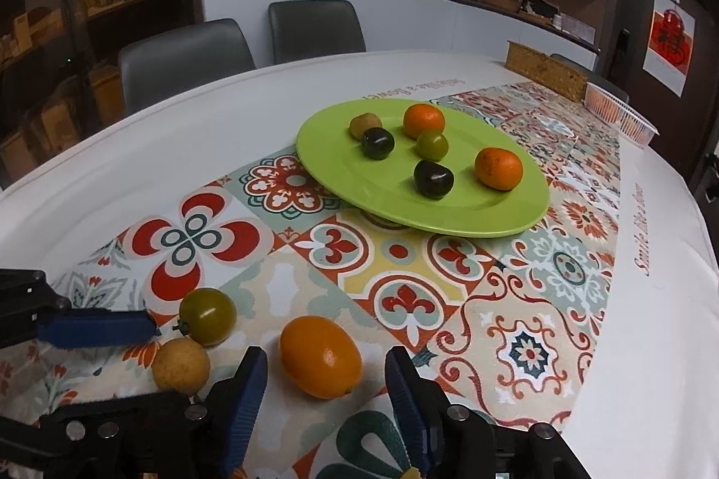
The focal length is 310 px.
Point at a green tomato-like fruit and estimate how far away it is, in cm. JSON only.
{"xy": [208, 310], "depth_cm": 13.0}
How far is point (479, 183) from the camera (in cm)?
22.1
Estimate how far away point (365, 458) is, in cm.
11.0
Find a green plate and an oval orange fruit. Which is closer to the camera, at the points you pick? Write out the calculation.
Green plate: at (372, 196), depth ≈ 18.8 cm
Oval orange fruit: at (320, 357), depth ≈ 11.3 cm
Compare the depths: 11.3 < 18.8
Closer to the camera: oval orange fruit
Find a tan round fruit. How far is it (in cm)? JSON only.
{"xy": [182, 365], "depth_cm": 11.3}
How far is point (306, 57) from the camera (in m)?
0.862
